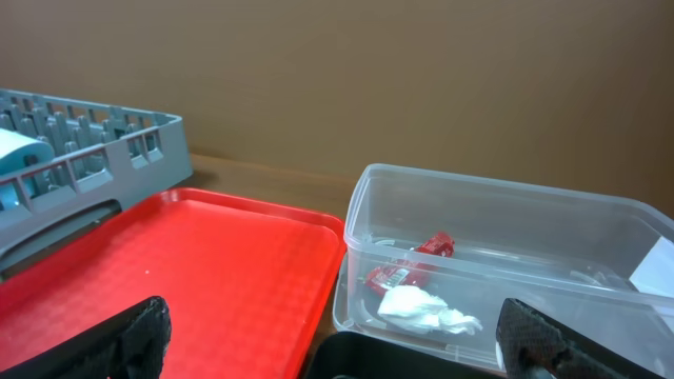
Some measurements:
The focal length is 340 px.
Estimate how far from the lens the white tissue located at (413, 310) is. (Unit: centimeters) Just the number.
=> 29.5
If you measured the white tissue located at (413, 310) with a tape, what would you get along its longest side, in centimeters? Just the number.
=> 7.1
